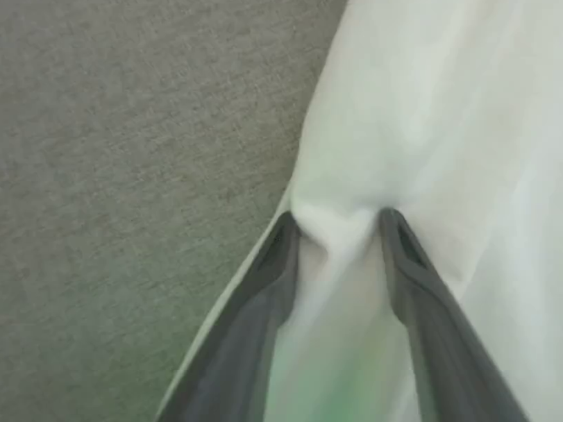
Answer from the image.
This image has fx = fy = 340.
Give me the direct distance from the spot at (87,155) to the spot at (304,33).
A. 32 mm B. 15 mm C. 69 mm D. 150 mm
C. 69 mm
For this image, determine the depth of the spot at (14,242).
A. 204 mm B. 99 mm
B. 99 mm
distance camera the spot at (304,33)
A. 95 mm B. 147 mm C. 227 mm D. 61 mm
A. 95 mm
